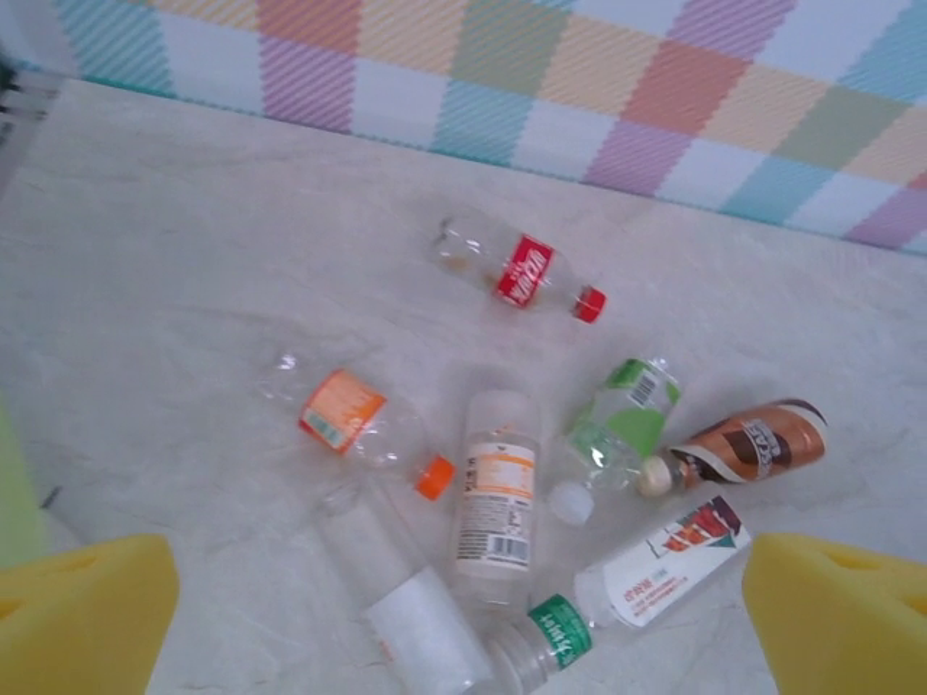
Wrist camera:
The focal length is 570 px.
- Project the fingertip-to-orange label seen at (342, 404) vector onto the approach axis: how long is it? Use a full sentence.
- To be level with the orange label seen at (342, 404), the gripper must still advance 0.264 meters.
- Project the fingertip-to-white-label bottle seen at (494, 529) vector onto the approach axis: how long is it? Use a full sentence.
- To be level with the white-label bottle seen at (494, 529), the gripper must still advance 0.219 meters.
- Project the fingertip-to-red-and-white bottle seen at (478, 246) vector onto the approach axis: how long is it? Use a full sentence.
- To be level with the red-and-white bottle seen at (478, 246), the gripper must still advance 0.406 meters.
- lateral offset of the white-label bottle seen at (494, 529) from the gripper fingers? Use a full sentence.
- Seen from the wrist camera, the white-label bottle seen at (494, 529) is offset from the fingertips by 0.026 meters to the right.
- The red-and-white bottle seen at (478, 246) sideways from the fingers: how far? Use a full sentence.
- To be in line with the red-and-white bottle seen at (478, 246), the fingertips should slide 0.020 meters to the right.
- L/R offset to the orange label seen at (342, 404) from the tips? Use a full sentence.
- Lining my fingers up with the orange label seen at (342, 404) takes a sideways move of 0.077 meters to the left.
